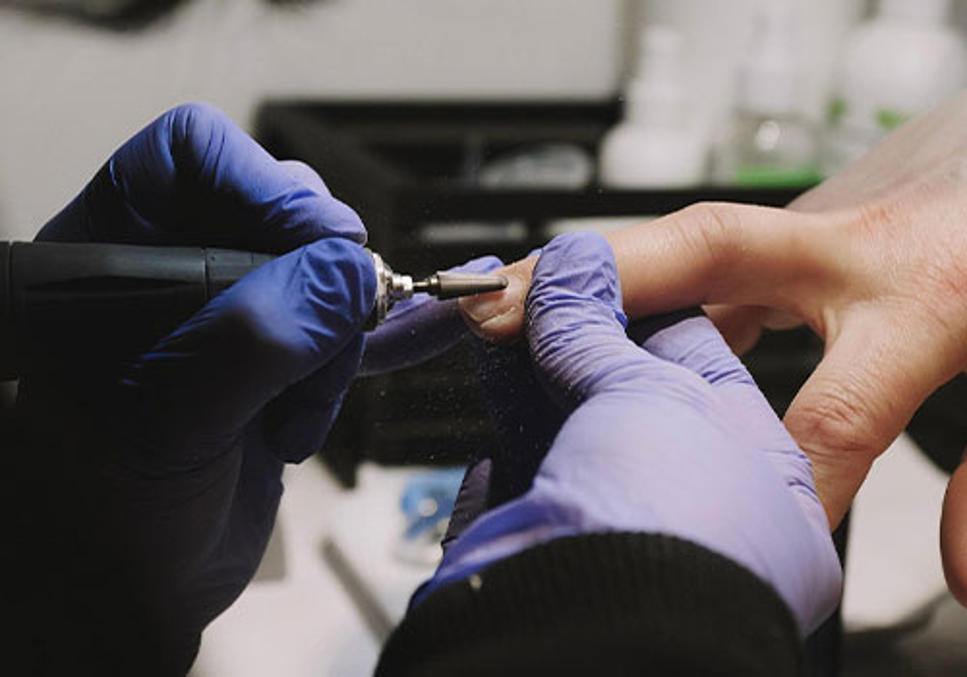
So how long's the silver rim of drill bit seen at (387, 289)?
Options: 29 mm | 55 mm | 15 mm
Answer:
15 mm
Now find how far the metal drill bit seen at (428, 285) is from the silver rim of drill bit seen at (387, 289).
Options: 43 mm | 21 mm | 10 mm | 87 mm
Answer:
10 mm
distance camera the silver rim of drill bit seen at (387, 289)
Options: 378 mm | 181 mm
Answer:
378 mm
